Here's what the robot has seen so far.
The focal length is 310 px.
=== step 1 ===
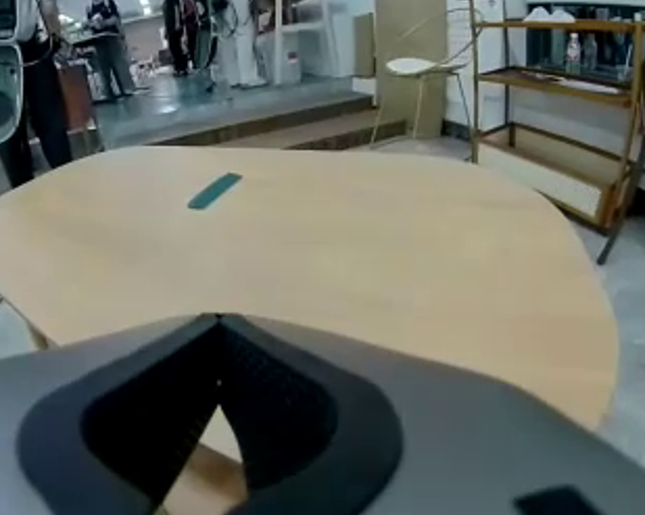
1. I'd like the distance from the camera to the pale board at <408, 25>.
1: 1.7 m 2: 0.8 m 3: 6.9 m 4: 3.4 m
1
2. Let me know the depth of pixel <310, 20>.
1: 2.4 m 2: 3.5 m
1
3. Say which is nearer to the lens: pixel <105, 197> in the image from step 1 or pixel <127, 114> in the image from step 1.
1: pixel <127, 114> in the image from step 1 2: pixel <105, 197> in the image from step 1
2
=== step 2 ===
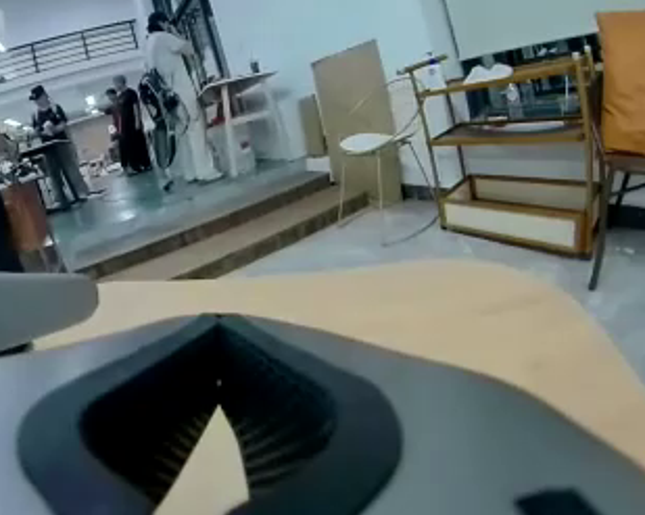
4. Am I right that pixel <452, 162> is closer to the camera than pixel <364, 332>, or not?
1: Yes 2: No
2
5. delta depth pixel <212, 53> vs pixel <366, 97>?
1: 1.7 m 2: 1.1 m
1
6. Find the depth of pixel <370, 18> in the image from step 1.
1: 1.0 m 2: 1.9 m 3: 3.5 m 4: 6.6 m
2
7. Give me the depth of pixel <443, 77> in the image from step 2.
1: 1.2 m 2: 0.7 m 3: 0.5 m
1
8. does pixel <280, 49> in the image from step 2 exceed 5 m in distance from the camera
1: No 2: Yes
1
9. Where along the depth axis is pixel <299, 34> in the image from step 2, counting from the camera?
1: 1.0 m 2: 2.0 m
2
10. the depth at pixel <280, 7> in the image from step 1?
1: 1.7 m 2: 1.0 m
1
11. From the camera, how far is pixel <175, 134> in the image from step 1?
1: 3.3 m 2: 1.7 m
2
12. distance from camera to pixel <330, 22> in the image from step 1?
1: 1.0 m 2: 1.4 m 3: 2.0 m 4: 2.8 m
3
